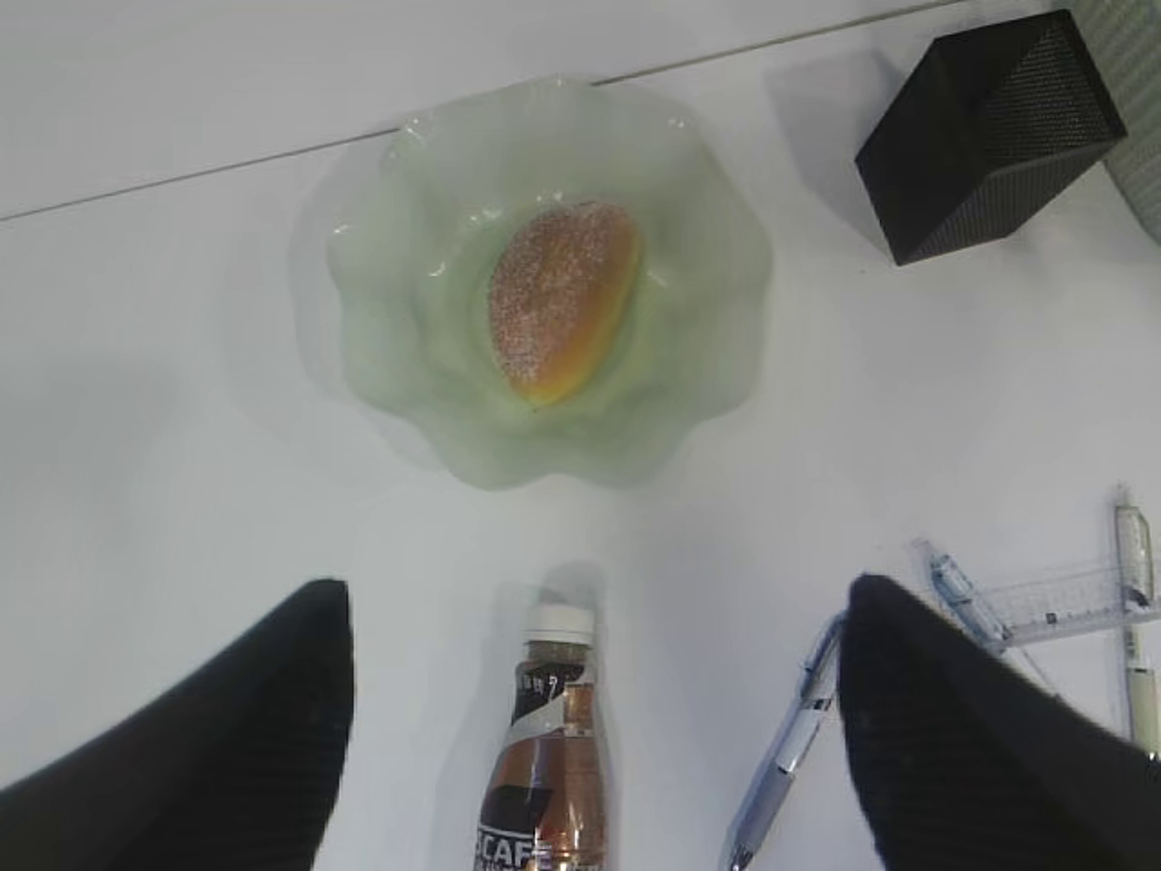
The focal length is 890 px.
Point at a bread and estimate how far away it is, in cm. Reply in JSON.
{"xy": [566, 271], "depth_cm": 42.4}
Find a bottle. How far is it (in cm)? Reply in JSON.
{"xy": [541, 815], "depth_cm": 37.8}
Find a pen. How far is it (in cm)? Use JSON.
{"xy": [820, 681], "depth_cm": 44.4}
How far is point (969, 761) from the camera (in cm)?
8.6
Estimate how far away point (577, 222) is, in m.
0.439
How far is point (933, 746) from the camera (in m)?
0.093
